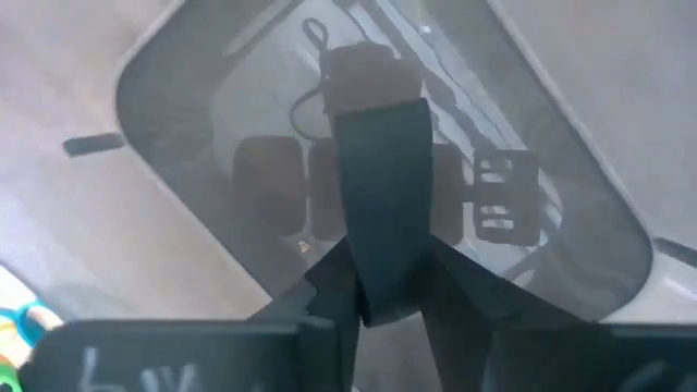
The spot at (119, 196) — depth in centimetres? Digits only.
12.8
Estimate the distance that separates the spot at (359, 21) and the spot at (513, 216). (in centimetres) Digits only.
7.8
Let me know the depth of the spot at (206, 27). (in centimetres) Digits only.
10.6
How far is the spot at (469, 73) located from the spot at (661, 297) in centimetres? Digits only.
9.9
